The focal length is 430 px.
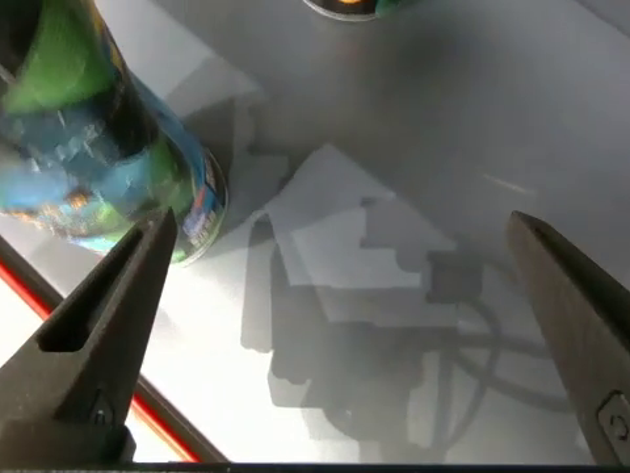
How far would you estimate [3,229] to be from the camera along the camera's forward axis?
0.213 m

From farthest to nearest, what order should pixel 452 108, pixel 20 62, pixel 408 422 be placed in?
pixel 452 108
pixel 408 422
pixel 20 62

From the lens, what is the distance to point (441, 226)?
22.0 centimetres

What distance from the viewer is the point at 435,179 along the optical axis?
22.7cm

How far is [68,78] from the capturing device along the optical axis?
0.087 meters

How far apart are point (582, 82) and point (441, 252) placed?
5.18 inches

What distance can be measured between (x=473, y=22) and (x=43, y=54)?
0.787 feet

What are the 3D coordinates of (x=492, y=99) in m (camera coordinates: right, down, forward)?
(0.099, -0.077, 0.239)

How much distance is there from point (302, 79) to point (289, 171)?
0.056m

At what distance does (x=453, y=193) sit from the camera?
22.5 centimetres

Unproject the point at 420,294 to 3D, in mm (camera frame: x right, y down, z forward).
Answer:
(52, 29, 211)

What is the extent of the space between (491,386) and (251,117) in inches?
7.17

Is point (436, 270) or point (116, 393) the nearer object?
point (116, 393)

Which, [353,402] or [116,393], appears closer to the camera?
[116,393]

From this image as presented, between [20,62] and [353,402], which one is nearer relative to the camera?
[20,62]

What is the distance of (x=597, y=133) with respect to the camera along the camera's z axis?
0.235 meters

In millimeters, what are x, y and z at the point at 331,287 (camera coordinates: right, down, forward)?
(8, 25, 211)

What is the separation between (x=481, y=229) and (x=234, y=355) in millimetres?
138

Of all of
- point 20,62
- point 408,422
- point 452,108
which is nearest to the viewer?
point 20,62

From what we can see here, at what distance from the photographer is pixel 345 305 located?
0.685ft

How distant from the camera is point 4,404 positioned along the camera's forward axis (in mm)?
65

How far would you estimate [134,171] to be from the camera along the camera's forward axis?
124mm

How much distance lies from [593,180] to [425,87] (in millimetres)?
103
